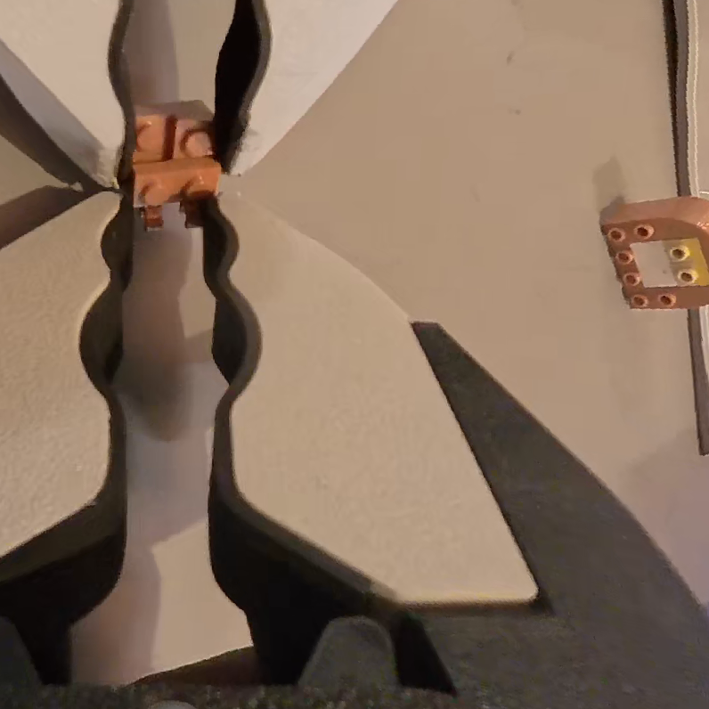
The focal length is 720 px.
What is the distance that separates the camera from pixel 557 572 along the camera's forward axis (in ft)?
0.249

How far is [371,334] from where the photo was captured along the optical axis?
9.7 centimetres

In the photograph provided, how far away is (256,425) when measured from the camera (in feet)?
0.266

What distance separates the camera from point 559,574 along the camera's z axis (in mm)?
76

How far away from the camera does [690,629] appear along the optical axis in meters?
0.075

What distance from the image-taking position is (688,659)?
73 millimetres

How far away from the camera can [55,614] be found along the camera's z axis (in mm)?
71

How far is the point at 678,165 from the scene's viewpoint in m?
0.293

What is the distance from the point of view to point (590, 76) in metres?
0.255
